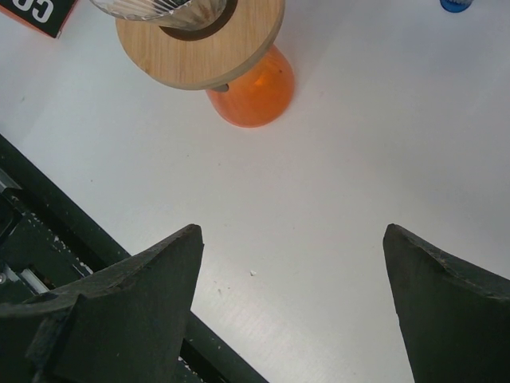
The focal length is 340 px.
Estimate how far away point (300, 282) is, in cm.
33.4
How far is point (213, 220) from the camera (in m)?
0.356
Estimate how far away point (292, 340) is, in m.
0.328
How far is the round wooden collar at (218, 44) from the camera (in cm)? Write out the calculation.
Real size ≈ 9.9 cm
Edge pixels: (132, 58), (276, 36)
Size in pixels = √((276 − 132)² + (58 − 36)²) = 146 px
Distance = focal length × real size / size in pixels = 340 × 9.9 / 146 = 23.1 cm
